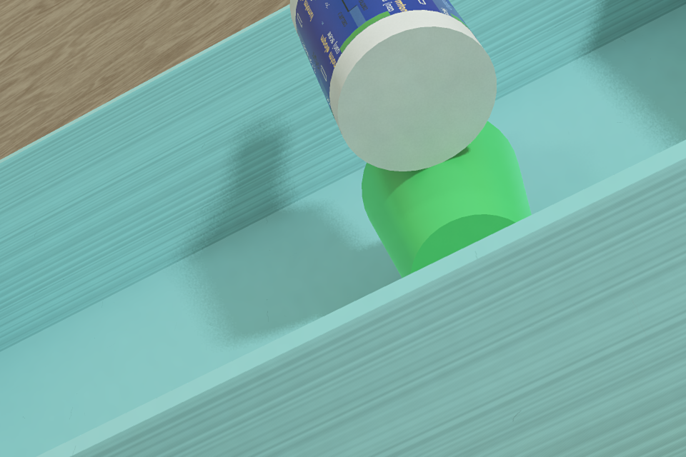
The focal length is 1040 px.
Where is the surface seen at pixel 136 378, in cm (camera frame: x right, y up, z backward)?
(-11.8, -8.6, -59.2)

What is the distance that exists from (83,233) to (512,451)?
0.451 metres

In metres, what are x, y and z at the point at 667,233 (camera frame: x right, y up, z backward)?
(0.088, -0.001, -0.281)

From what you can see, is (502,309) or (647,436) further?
(647,436)

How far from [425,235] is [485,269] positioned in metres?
0.138

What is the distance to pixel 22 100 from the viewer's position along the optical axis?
3.452 metres

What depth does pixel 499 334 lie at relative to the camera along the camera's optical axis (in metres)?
0.291

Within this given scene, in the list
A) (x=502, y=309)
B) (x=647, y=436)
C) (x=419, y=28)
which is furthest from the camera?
(x=419, y=28)

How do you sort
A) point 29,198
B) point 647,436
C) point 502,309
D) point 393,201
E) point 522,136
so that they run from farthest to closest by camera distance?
point 29,198 > point 522,136 > point 393,201 > point 647,436 > point 502,309

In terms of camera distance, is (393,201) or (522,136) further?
(522,136)

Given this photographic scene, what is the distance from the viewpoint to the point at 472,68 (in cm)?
42.8

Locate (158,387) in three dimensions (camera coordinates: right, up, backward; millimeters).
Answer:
(-101, -87, -570)

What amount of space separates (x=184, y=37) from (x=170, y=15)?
0.092m

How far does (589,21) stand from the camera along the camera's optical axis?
657 mm

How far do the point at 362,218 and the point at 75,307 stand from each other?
227mm

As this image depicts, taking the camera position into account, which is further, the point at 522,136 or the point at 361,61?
the point at 522,136

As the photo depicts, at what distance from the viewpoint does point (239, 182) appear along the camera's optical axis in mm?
687

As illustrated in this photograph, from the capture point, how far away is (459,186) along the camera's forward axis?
1.427 ft

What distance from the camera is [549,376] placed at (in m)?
0.299

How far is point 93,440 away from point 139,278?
0.419 metres

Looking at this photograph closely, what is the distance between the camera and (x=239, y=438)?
0.300 metres

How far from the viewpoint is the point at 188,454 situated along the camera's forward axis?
30.1 cm

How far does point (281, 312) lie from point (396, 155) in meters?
0.161
